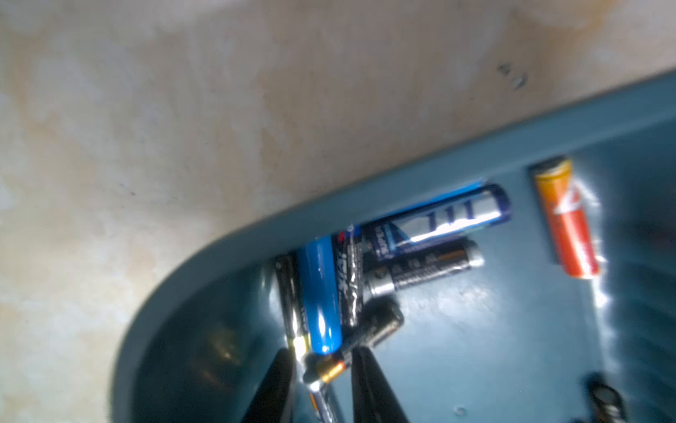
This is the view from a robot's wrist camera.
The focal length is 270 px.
<question>Can you tell how far the black battery located at x=375, y=328 is from the camera, in millimeters? Roughly is fine.</question>
<answer>approx. 113 mm</answer>
<question>How far away does the blue battery located at x=321, y=294 sit from the point where this was shot, in millimeters? Roughly is fine.</question>
<answer>approx. 101 mm</answer>
<question>How far is point x=620, y=216 from where the picture was taken, in millimeters? Roughly is fine.</question>
<answer>approx. 99 mm</answer>
<question>Tell me the distance from the viewpoint to point x=328, y=1. Give it in millimeters. Roughly is fine.</question>
<answer>approx. 91 mm</answer>
<question>Find the distance between point x=290, y=360 and the camera. Give it in millimeters. Roughly is fine.</question>
<answer>approx. 86 mm</answer>
